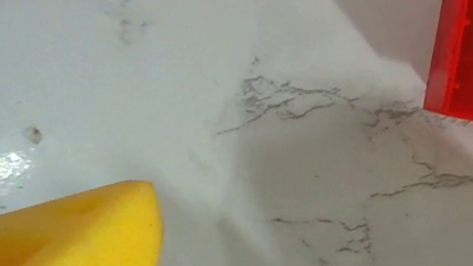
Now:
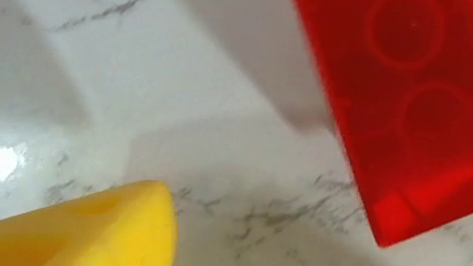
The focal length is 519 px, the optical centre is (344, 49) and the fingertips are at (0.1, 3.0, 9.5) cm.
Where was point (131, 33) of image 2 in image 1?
out of view
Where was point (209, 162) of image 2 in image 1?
[354, 70]
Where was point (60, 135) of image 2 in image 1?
[254, 44]
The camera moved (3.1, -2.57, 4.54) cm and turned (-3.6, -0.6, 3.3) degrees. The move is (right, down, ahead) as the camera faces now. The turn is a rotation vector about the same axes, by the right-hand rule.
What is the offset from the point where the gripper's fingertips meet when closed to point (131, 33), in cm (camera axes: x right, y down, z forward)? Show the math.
Match in image 1: out of view, so can't triangulate
Depth by eye ≈ 10.0 cm
Right of the camera = (x - centre x) × depth / focal length = (131 - 344) × 10.0 / 519 = -4.1 cm
Down from the camera = (y - centre y) × depth / focal length = (33 - 49) × 10.0 / 519 = -0.3 cm
From the fingertips = (right, down, depth) - fingertips = (-4.1, -0.3, 10.0) - (0.1, 3.0, 9.5) = (-4.2, -3.3, 0.5) cm
If I closed now, would that point be between the fingertips? no
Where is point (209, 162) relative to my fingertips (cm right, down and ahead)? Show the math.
Match in image 1: (354, 70)
Lens distortion: small
Corrected for the turn = (354, 70) rotated by (3.6, 0.6, -3.3) degrees = (360, 37)
Parallax in x = 360 - 209 = 151 px
Pixels from centre = 360 - 344 = 16 px
Depth = (focal length × move right - pixels from centre × move ahead) / parallax = (519 × 3.1 - 16 × 4.54) / 151 = (1608.9 - 72.64) / 151 = 1536.26 / 151 = 10.2 cm
Right of the camera = (x - centre x) × depth / focal length = (209 - 344) × 10.2 / 519 = -2.7 cm
Down from the camera = (y - centre y) × depth / focal length = (162 - 49) × 10.2 / 519 = 2.2 cm
From the fingertips = (right, down, depth) - fingertips = (-2.7, 2.2, 10.2) - (0.1, 3.0, 9.5) = (-2.8, -0.8, 0.7) cm
If I closed now, would that point be between the fingertips? maybe
